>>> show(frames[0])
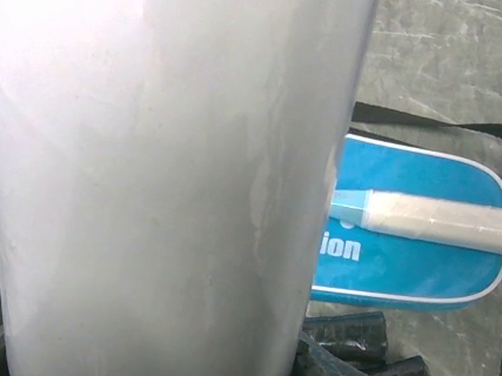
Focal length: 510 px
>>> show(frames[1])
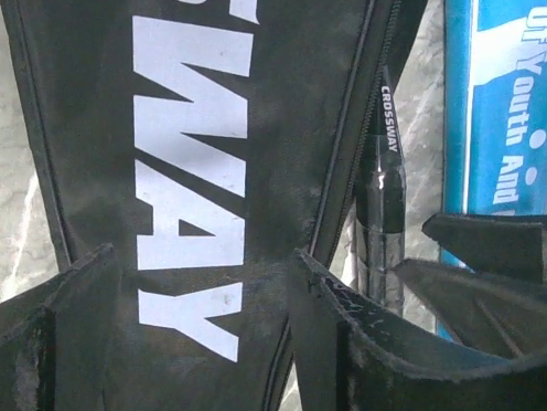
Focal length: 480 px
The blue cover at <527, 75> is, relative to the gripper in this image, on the right.
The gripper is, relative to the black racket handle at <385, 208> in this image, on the left.
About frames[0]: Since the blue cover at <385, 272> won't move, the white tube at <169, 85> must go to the right in the image to meet it.
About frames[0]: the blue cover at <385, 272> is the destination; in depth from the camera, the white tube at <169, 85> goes farther
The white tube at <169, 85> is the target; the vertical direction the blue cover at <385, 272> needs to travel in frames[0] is up.
